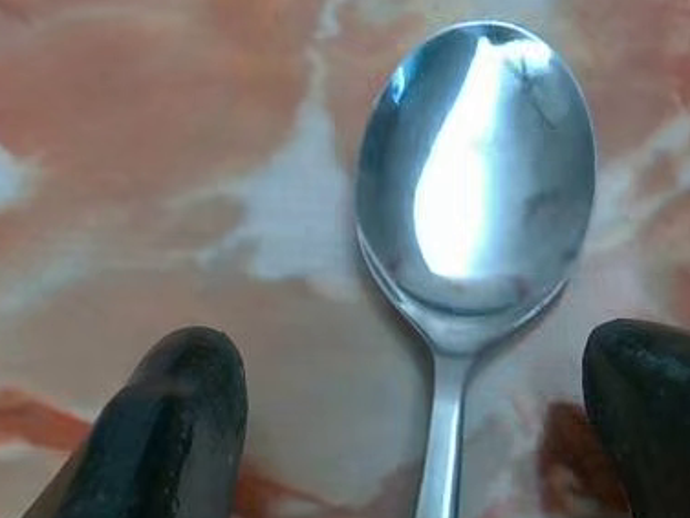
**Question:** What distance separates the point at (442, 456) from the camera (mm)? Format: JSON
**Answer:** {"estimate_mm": 106}

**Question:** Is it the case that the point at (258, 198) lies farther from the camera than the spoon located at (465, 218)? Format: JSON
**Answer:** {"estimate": true}

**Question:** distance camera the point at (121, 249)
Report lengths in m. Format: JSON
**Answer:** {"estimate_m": 0.133}

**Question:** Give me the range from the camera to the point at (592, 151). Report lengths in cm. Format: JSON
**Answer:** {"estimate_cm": 12.4}

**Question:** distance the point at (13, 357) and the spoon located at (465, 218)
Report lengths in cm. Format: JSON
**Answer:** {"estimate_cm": 7.8}

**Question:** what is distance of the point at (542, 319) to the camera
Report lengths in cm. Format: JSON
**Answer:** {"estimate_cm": 12.0}

